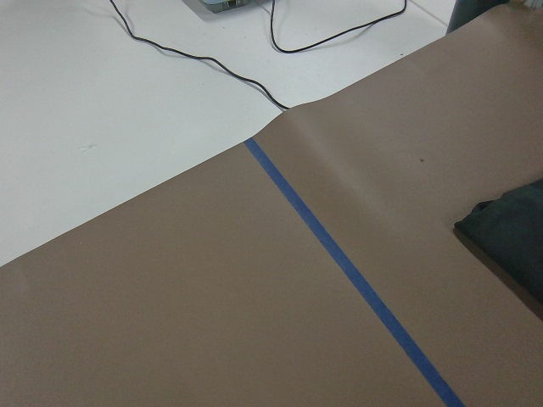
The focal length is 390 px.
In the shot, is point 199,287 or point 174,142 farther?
point 174,142

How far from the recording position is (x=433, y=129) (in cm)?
38.3

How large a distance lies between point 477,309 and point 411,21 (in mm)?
509

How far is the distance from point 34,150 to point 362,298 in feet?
1.61

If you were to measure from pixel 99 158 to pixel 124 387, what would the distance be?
0.34m

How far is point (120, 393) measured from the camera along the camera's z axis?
284 mm

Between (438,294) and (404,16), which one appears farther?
(404,16)

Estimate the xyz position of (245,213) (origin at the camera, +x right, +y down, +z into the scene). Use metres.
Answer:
(-0.023, 0.007, 0.351)

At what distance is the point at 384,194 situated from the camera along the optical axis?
1.148 feet

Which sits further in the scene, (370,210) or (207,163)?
(207,163)

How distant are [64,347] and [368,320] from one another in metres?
0.23

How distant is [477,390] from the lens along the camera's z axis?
10.49 inches

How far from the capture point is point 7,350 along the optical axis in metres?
0.30

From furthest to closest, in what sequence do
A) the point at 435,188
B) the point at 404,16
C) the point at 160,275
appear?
1. the point at 404,16
2. the point at 435,188
3. the point at 160,275

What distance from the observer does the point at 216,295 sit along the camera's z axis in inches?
12.40

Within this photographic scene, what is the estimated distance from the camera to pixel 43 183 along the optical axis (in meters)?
0.52

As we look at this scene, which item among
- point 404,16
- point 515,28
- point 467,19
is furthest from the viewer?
point 404,16

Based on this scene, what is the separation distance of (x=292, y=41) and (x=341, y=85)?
12.6 centimetres

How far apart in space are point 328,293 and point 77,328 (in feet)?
0.65

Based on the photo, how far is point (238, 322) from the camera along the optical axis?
0.993 feet

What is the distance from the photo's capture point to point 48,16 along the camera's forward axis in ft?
2.34

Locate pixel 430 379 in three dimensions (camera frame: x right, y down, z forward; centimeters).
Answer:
(11.0, 12.0, 27.2)

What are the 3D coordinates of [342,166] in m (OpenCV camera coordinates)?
(0.066, -0.037, 0.368)
